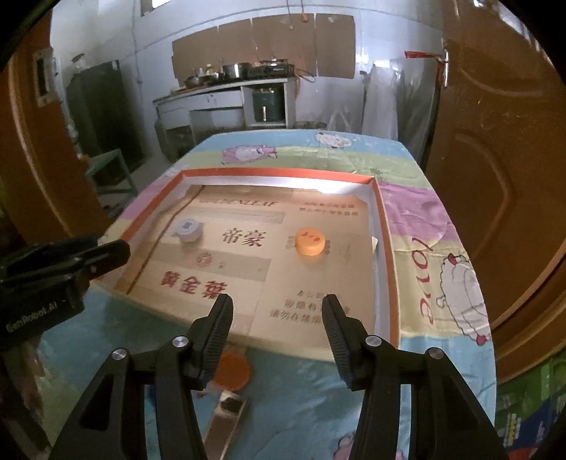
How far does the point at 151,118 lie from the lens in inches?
78.88

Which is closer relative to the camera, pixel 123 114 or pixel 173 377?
pixel 173 377

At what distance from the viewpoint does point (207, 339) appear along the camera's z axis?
0.258 ft

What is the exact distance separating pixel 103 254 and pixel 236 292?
4.77 inches

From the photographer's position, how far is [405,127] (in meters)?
1.20

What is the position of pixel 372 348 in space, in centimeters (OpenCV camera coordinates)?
(3.6, 4.0, 7.1)

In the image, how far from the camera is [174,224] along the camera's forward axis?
26.5 centimetres

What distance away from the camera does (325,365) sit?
0.469 feet

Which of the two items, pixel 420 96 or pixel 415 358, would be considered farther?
pixel 420 96

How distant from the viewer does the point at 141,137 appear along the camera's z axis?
2198 millimetres

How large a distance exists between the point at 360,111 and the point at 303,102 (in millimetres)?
518

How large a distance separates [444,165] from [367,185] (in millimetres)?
732

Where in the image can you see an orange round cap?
(310,241)

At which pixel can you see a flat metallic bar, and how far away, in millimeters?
(226, 421), 105 millimeters

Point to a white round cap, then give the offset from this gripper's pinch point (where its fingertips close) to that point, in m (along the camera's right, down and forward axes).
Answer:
(187, 230), offset (-0.107, -0.050, 0.107)

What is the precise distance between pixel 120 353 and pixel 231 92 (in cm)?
172.6

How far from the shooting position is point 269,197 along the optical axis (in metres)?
0.29

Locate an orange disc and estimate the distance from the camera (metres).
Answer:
(232, 370), 0.138 metres

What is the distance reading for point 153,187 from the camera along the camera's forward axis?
0.36 meters

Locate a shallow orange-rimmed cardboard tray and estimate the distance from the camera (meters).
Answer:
(383, 226), 0.207 meters

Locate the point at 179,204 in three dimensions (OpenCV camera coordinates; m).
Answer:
(-0.150, -0.056, 0.300)

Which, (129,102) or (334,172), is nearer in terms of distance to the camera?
(334,172)
